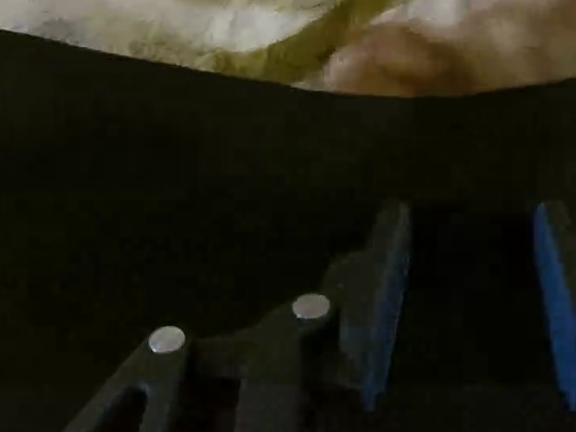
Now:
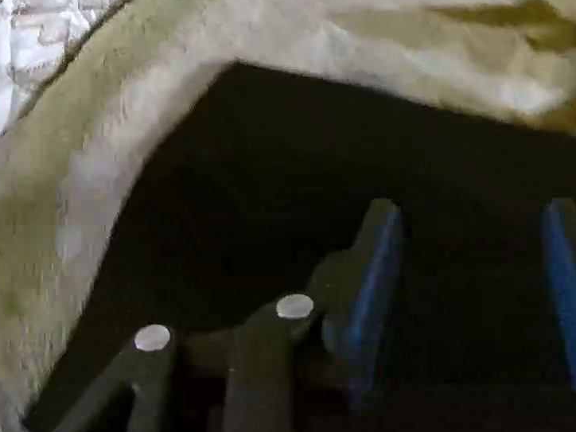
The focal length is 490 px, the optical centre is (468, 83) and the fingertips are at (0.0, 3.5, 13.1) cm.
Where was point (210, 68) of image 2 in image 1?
out of view
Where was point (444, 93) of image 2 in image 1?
[136, 36]
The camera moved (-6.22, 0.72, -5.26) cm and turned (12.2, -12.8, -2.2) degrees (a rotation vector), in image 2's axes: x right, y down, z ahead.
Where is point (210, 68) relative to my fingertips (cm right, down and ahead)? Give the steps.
In image 1: out of view, so can't triangulate
Depth ≈ 18.2 cm
Right of the camera ≈ -10.6 cm
Down from the camera ≈ -0.6 cm
Offset = (right, down, depth) - fingertips = (-10.6, -0.6, 18.2) - (0.0, 3.5, 13.1) = (-10.6, -4.1, 5.1) cm
Would the fingertips close on that exact spot? no
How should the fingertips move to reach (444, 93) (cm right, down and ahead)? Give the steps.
In image 1: (136, 36)
Lens distortion: too large to triangulate
Depth ≈ 20.0 cm
Right of the camera = (x - centre x) × depth / focal length = (444 - 468) × 20.0 / 490 = -1.0 cm
Down from the camera = (y - centre y) × depth / focal length = (93 - 83) × 20.0 / 490 = 0.4 cm
Offset = (right, down, depth) - fingertips = (-1.0, 0.4, 20.0) - (0.0, 3.5, 13.1) = (-1.0, -3.1, 6.9) cm
Would the fingertips close on that exact spot? no
